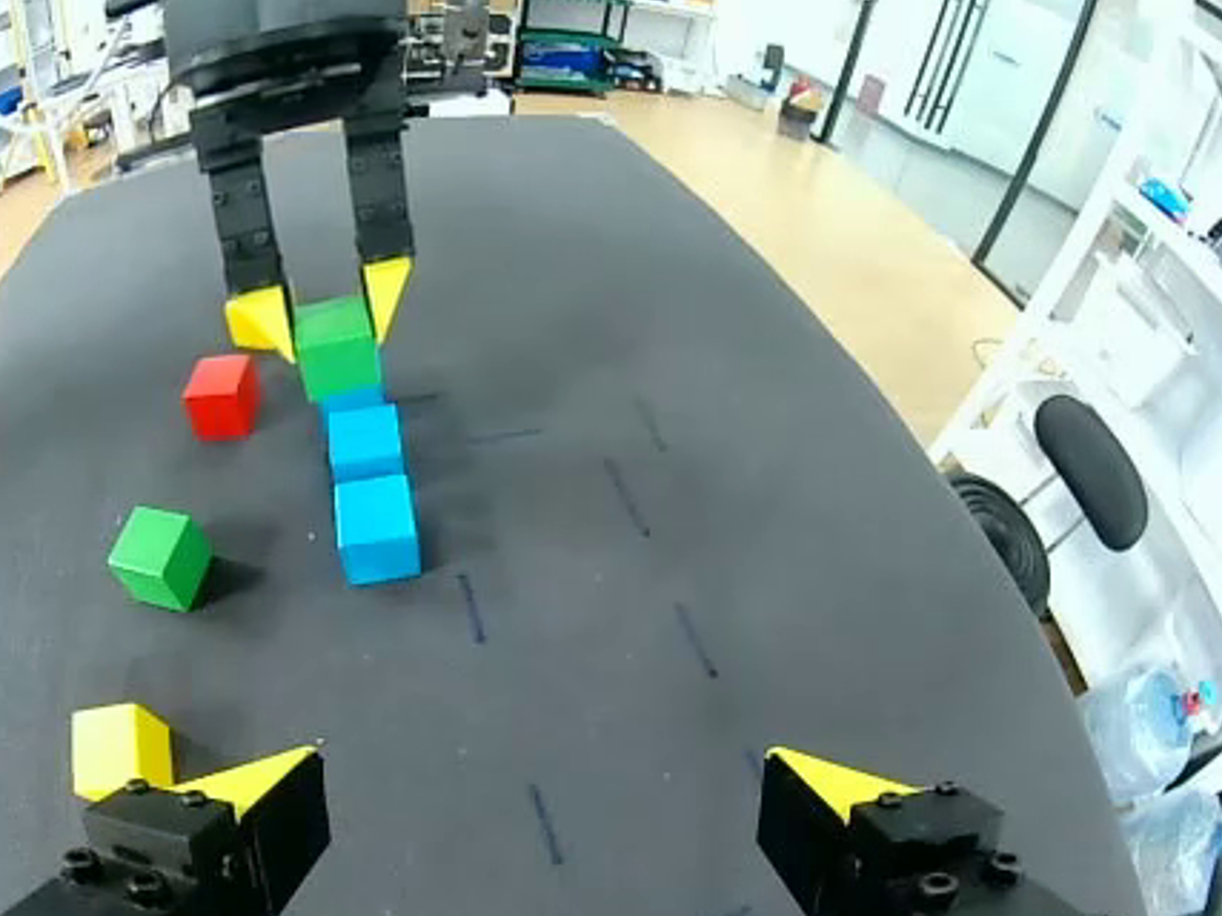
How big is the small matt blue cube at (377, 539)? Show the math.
Real span ≈ 4.0 cm
Opposite edges: (368, 478), (384, 580)
Span in pixels = sqrt((384 - 368)^2 + (580 - 478)^2) = 103 px
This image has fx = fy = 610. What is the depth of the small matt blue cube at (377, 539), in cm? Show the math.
Distance = focal length * real span / span in pixels = 610 * 4.0 / 103 = 23.7 cm
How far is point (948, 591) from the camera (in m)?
0.28
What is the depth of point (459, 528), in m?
0.26
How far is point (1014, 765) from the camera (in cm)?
22.2
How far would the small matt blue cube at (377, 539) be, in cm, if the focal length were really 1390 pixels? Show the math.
Distance = focal length * real span / span in pixels = 1390 * 4.0 / 103 = 54.0 cm
